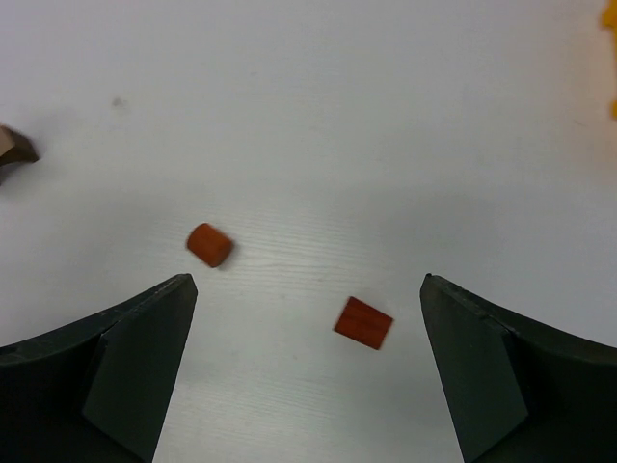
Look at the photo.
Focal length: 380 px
If the left and right halves of the photo were swapped, would the round block seen at <208, 243> end up in the right half? yes
Which way, leftward or rightward in the camera's view, must the round block seen at <208, 243> be slid to knock into the flat block seen at <364, 322>? rightward
Viewed upside down, would the flat block seen at <364, 322> look higher in the photo than the round block seen at <208, 243>? yes
If pixels are streamed from the bottom row upward, does the flat block seen at <364, 322> arrive before the round block seen at <208, 243>? yes
